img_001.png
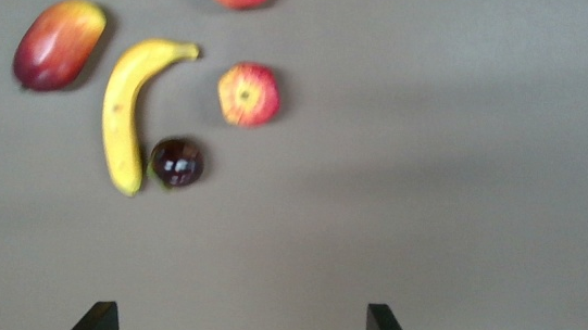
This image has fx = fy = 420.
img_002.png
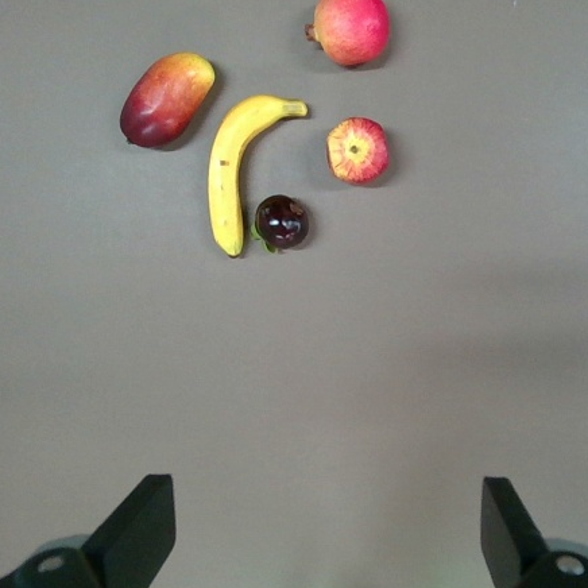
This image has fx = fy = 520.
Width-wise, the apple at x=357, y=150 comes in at 7 centimetres.
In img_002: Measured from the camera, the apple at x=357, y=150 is 55 centimetres away.
